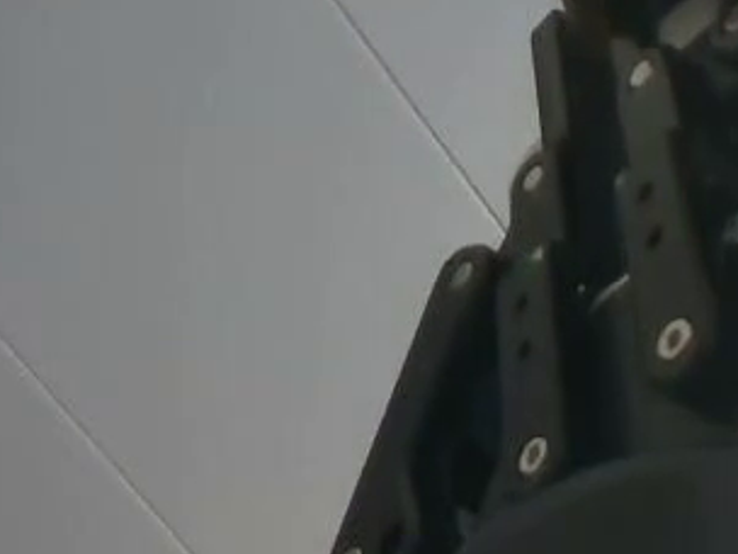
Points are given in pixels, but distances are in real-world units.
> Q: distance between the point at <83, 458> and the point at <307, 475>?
0.20 metres
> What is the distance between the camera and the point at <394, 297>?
1.26 metres
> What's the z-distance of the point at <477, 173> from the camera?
1.23 metres
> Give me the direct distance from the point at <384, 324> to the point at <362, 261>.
0.06 metres
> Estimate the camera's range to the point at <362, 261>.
1.25 metres
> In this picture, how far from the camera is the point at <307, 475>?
1.31 metres
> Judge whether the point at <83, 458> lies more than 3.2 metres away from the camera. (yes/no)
no
